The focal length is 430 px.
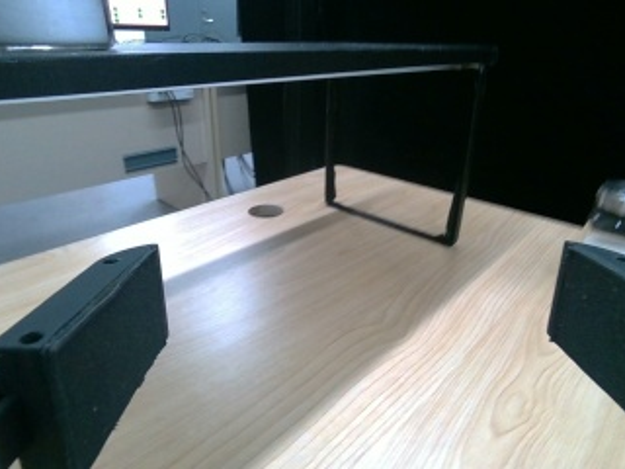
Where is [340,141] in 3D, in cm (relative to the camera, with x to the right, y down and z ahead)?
(12.5, -41.2, 188.8)

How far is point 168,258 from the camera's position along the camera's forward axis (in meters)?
0.578

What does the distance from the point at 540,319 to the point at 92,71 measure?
0.460m

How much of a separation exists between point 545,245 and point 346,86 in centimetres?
133.7

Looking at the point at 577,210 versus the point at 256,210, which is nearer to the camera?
the point at 256,210

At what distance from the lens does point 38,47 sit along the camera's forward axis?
0.653 feet

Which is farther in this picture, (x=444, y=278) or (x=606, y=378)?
(x=444, y=278)

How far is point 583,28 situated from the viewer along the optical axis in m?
1.156

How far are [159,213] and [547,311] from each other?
7.619 ft

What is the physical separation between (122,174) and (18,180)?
1.273 feet

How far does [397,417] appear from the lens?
1.089ft

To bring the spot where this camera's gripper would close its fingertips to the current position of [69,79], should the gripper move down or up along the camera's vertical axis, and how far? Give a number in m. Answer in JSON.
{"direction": "up", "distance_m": 0.077}

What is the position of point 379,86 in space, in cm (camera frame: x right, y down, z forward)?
(26.5, -58.0, 167.1)

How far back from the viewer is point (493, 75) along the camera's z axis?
4.452 ft

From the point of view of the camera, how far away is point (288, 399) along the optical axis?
1.139ft

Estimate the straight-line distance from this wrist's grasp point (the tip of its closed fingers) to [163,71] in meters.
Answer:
0.165

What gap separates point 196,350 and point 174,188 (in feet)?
7.233

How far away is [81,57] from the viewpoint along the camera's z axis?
7.43 inches

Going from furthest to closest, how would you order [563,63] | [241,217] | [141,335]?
[563,63] > [241,217] > [141,335]

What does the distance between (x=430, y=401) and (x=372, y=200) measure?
1.627 feet

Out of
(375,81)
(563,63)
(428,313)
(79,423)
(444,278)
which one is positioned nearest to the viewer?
(79,423)

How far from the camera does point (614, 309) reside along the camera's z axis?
0.081 metres

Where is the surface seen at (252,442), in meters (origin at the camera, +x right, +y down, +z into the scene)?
(-0.043, 0.151, 0.306)

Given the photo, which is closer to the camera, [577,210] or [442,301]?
[442,301]

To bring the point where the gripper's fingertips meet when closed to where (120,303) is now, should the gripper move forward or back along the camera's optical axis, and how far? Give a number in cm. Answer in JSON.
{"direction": "back", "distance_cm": 3.8}

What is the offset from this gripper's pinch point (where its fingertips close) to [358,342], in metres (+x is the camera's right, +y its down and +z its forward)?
(0.036, 0.098, 0.301)

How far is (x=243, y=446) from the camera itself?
30.3 centimetres
